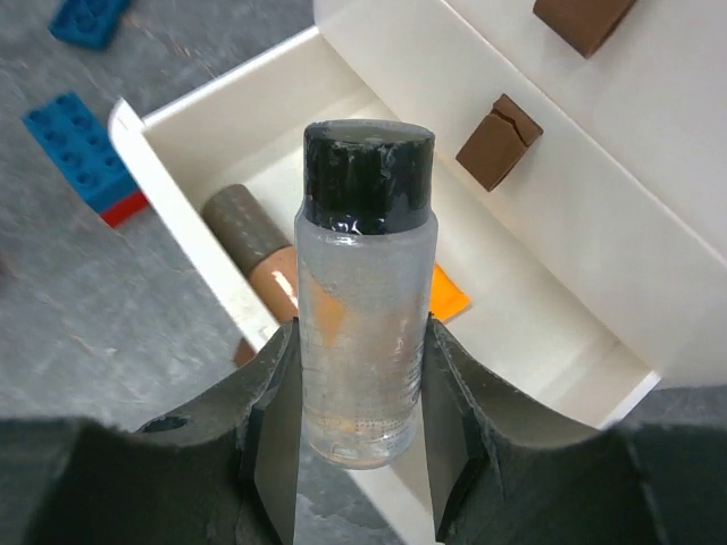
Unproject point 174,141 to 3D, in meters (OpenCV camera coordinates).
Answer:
(-0.094, -0.065, 0.246)

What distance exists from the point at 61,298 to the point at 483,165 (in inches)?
9.42

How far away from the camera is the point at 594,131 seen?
15.2 centimetres

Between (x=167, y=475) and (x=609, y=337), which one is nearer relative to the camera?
(x=167, y=475)

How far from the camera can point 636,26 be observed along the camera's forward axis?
4.81 inches

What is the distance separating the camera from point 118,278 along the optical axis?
28.2 cm

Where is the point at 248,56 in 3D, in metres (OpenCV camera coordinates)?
(-0.079, -0.149, 0.338)

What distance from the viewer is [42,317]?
272 mm

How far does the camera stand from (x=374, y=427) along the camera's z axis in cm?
13.2

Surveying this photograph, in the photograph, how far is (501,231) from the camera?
0.298m

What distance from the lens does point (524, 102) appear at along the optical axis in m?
0.168

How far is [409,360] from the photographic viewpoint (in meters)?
0.128

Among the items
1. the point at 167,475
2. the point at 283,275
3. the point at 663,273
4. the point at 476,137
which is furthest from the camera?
the point at 283,275

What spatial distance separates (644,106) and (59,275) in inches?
11.58

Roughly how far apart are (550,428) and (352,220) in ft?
0.189

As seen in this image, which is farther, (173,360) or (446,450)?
(173,360)

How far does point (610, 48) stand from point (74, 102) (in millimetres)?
268

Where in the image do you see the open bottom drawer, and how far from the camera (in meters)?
(267, 125), 0.281 meters
